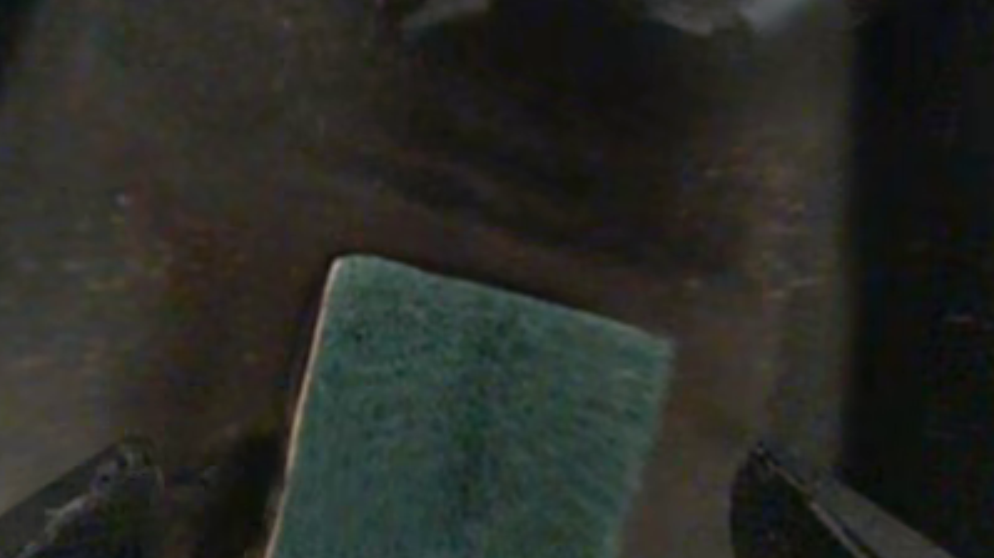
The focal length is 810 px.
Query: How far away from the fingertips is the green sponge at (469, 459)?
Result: Approx. 54 millimetres.
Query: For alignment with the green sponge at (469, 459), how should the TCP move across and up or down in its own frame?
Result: Right 4 millimetres; down 35 millimetres.
